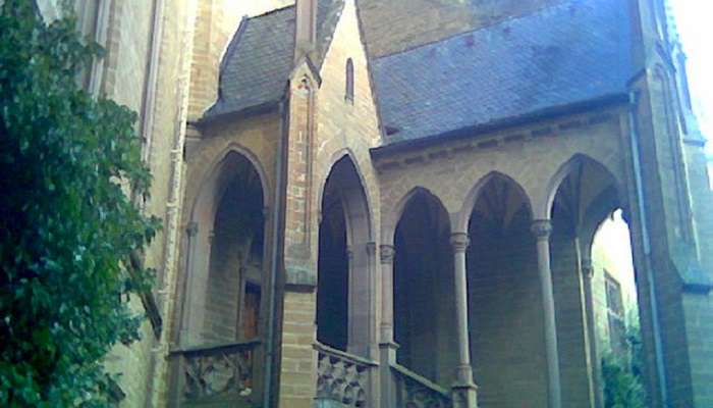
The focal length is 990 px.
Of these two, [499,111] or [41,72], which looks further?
[499,111]

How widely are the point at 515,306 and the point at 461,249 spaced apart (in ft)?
7.08

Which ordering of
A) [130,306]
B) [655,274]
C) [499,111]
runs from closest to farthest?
[130,306] → [655,274] → [499,111]

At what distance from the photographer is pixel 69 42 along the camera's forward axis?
5.22 m

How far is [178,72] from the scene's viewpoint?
1508 centimetres

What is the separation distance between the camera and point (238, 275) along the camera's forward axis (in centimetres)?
1603

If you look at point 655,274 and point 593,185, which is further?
point 593,185

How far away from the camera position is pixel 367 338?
14.7 m

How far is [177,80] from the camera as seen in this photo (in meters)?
15.0

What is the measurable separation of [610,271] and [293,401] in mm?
11991

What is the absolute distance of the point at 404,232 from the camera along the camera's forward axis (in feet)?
58.9

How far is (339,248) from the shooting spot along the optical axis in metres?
18.1

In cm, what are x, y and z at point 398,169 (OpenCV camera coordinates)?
(70, -57, 1644)

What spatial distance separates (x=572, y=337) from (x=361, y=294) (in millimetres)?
3994

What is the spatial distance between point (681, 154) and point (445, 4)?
9568mm

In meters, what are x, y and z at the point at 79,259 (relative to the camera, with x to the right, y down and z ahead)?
(-1.36, 0.27, 4.84)

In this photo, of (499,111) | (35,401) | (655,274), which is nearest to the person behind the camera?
(35,401)

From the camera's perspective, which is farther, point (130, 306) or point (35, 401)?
point (130, 306)

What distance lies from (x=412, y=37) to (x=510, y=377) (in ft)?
30.5

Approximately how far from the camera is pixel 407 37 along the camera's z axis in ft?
75.7

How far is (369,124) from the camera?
53.2ft

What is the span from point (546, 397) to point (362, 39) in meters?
6.65

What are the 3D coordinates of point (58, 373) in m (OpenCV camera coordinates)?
(-1.45, 0.82, 4.79)
